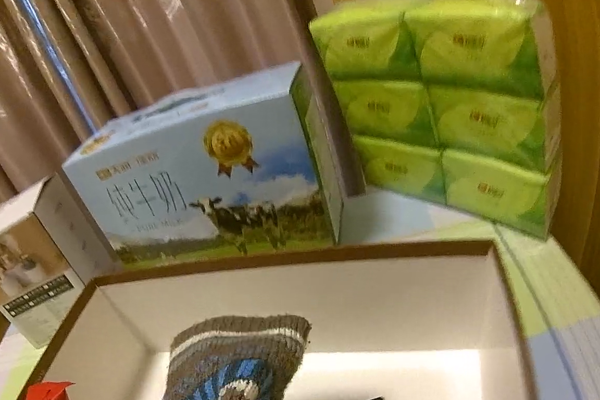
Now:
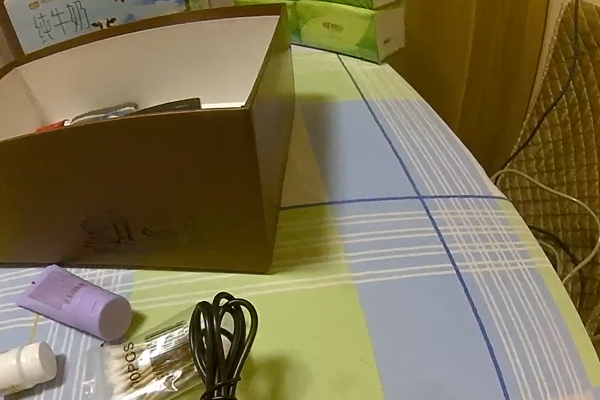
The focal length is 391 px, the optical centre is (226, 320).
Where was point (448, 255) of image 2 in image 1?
out of view
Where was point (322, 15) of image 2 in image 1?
[476, 174]
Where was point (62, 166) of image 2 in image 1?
out of view
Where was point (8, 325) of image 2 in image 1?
out of view
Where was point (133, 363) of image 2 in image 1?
out of view
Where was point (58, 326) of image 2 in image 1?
out of view
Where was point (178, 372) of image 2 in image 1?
out of view
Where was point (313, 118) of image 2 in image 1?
hidden
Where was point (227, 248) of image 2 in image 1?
out of view
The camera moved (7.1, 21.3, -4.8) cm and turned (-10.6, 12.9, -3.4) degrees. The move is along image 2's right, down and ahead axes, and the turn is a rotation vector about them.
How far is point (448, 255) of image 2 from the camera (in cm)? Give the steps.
In image 1: out of view, so can't triangulate
Depth ≈ 23.5 cm
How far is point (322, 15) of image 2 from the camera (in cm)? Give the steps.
In image 1: (476, 174)
Lens distortion: too large to triangulate
Depth ≈ 40.5 cm
